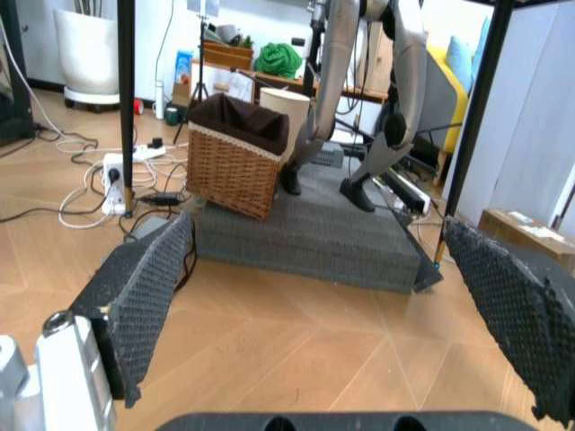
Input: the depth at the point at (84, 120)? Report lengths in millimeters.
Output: 1953 millimeters
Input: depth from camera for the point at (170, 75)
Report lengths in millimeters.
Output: 2438 millimeters
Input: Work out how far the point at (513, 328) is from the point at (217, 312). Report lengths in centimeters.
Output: 77.8 centimeters
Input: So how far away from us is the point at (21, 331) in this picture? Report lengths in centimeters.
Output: 65.6 centimeters
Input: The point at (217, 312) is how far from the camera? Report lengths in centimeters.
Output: 80.3 centimeters
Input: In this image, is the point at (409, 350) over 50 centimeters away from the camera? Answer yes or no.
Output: Yes
